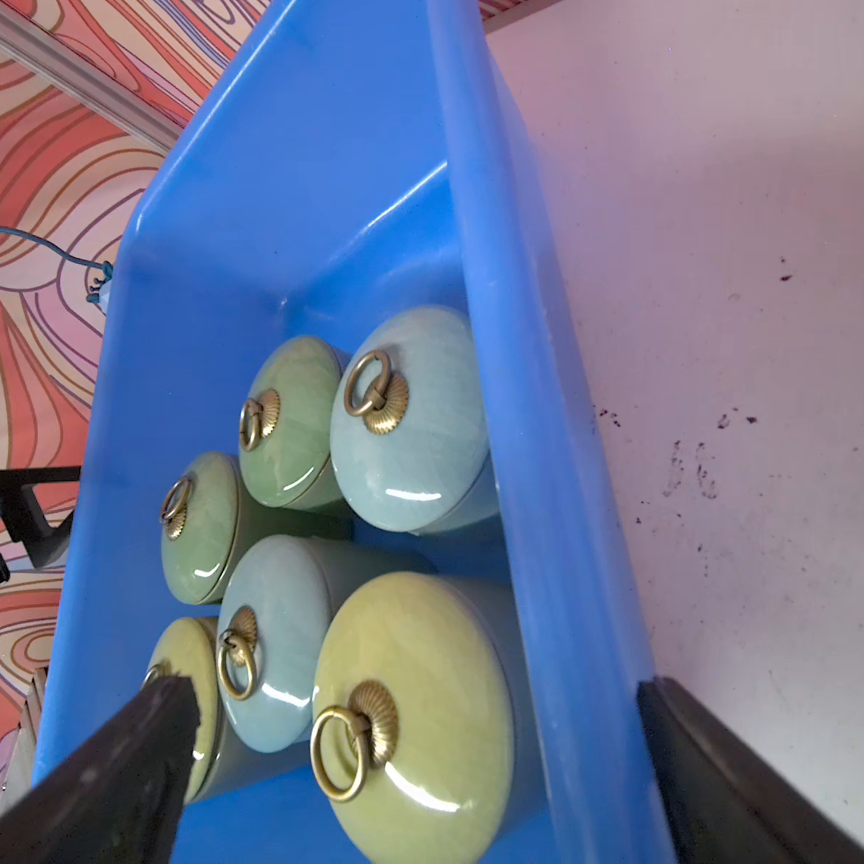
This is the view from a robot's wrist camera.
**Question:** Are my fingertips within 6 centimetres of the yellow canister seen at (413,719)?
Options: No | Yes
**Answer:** Yes

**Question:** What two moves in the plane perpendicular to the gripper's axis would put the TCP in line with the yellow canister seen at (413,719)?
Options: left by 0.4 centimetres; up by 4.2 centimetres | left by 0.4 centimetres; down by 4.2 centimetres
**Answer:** left by 0.4 centimetres; down by 4.2 centimetres

